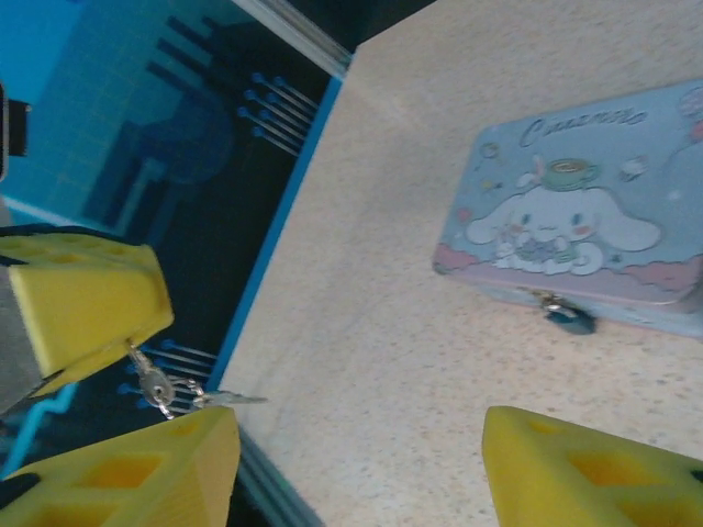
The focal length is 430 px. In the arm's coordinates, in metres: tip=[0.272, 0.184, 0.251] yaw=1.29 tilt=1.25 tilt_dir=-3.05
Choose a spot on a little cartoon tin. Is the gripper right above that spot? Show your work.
Little cartoon tin: pixel (577, 209)
Where the gripper would land: (698, 512)
Offset right in the image ≈ 0.020 m (measured parallel to the ground, though from here the point appears left of the landing spot)
Offset up in the image ≈ 0.153 m
Image right, in the arm's axes = (cos(yaw), sin(yaw)) = (cos(1.29), sin(1.29)) = (0.277, 0.961)
Image up, in the arm's axes = (-sin(yaw), cos(yaw)) = (-0.961, 0.277)
Move = offset right × image right + offset up × image up = 0.020 × (0.277, 0.961) + 0.153 × (-0.961, 0.277) = (-0.141, 0.062) m
Target = tip + move = (0.272, 0.184) + (-0.141, 0.062) = (0.131, 0.246) m
Distance to move = √((-0.141)² + 0.062²) = 0.154 m
Lined up (within 0.02 m)? 0.154 ≥ 0.02, so no
